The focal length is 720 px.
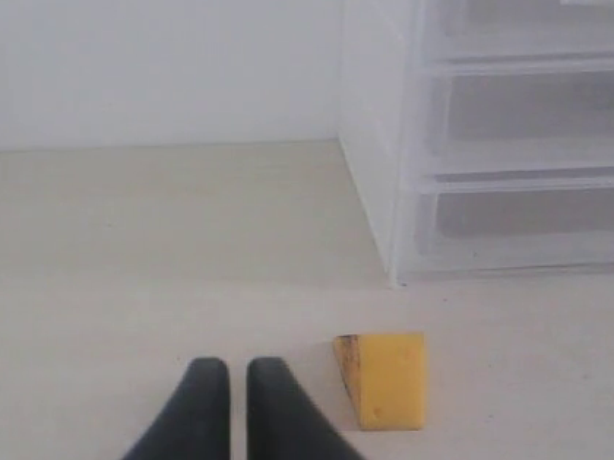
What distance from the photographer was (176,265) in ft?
1.66

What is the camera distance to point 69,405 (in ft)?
1.25

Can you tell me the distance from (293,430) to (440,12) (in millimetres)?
358

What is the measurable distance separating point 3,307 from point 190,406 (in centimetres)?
40.8

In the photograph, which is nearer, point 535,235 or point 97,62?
point 535,235

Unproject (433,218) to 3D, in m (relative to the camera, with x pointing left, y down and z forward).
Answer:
(-0.080, -0.007, 0.468)

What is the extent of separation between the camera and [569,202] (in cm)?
47.4

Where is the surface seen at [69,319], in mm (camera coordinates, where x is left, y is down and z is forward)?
(152, 57, 448)

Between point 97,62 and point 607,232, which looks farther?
point 97,62

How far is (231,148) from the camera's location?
0.68 meters

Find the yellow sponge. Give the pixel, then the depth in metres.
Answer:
(383, 380), 0.363 metres

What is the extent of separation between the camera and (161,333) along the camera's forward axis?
437 mm

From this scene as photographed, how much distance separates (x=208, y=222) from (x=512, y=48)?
0.25 m

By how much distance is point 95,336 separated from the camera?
43.2 cm

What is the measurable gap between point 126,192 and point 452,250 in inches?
11.03

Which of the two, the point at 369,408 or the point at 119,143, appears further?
the point at 119,143

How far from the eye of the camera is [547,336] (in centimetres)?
44.2

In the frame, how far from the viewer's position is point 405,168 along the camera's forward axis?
17.64 inches
